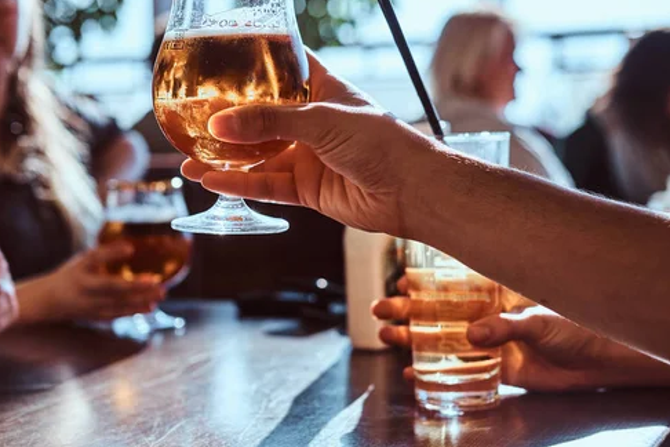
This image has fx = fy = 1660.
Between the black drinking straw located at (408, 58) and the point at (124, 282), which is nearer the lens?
the black drinking straw located at (408, 58)
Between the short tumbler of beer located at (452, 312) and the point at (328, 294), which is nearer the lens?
the short tumbler of beer located at (452, 312)
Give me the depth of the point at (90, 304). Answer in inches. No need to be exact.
about 47 inches
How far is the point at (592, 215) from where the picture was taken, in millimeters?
about 827 millimeters
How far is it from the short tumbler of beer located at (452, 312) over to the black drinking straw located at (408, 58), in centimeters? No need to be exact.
about 14 centimeters
